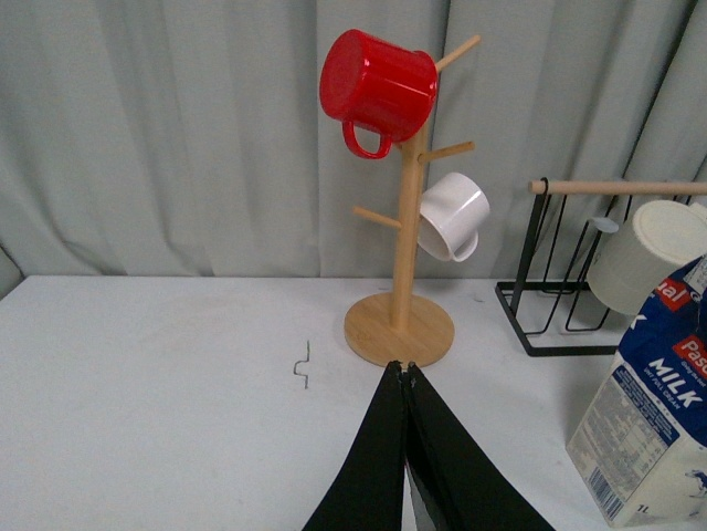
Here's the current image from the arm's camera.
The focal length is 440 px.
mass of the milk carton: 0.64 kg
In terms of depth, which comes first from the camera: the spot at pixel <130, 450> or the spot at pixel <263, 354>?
spot at pixel <130, 450>
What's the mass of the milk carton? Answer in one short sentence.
The milk carton has a mass of 0.64 kg.
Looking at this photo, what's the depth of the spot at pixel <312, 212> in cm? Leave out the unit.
54.0
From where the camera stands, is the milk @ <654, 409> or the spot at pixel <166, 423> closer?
milk @ <654, 409>
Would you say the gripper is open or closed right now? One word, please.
Closed
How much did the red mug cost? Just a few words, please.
Can't tell from the photo.
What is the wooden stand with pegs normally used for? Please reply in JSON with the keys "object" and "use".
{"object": "wooden stand with pegs", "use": "hanging mugs"}
